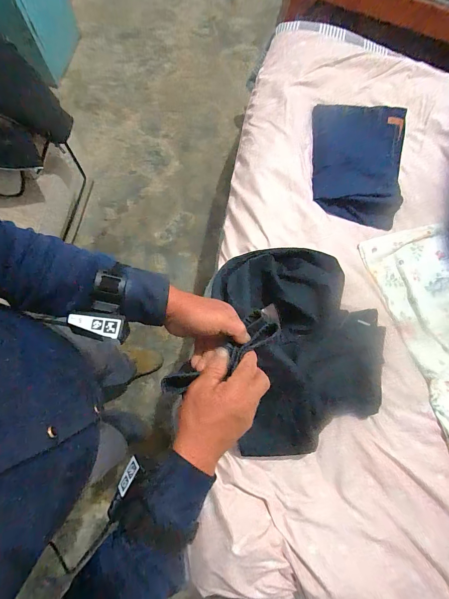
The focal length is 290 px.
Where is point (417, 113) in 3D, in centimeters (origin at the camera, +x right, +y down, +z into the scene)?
(67.7, -65.2, 102.4)

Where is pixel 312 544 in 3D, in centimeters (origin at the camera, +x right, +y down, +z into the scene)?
(20.5, 57.2, 68.0)

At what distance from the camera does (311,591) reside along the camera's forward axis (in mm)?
655

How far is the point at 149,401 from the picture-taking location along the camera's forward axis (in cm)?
130.2

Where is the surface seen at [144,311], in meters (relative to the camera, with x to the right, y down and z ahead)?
(-0.104, 0.015, 0.379)

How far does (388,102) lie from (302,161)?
435 millimetres

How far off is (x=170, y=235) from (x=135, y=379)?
70.9 centimetres

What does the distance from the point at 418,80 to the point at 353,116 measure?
0.33 m

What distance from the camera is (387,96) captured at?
101.7 cm

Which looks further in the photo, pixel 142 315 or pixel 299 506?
pixel 299 506

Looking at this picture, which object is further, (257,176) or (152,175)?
(152,175)

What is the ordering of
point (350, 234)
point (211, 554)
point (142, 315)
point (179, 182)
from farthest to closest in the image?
point (179, 182) → point (350, 234) → point (211, 554) → point (142, 315)

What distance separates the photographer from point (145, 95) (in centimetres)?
168.0

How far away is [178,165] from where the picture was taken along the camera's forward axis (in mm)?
1570

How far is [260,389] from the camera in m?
0.37

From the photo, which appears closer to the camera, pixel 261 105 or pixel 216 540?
pixel 216 540

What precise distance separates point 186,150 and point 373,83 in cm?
93.8

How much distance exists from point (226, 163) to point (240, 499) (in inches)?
57.43

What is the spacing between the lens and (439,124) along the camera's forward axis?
3.360 ft

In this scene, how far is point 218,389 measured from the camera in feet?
1.10

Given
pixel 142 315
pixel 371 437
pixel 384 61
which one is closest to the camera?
pixel 142 315

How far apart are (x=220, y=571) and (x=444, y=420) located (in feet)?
2.28

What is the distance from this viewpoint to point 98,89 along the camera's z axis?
167.3 cm
